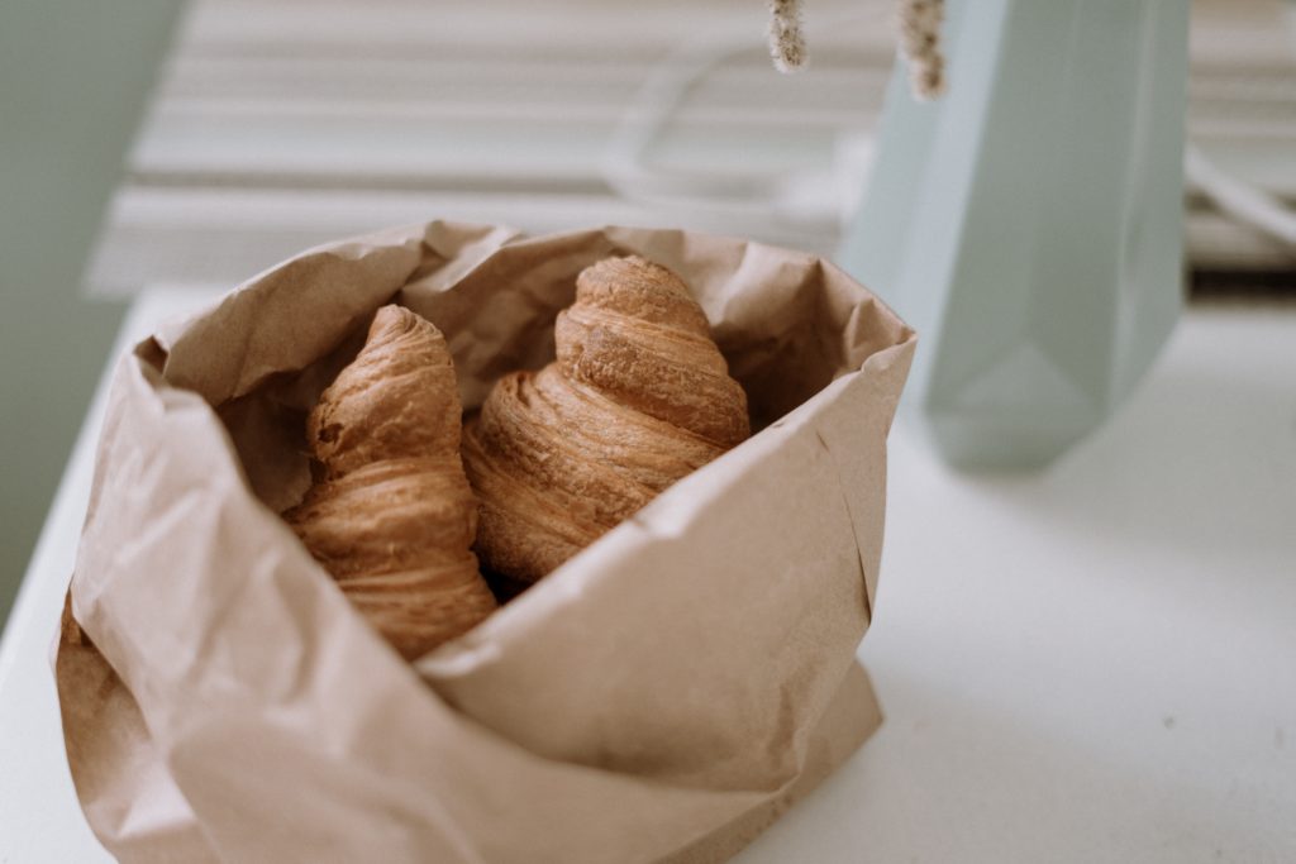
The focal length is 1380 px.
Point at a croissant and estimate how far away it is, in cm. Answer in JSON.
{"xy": [395, 490], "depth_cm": 41.0}
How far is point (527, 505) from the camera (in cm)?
44.8
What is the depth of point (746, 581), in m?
0.395
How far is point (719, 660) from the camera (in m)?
0.395
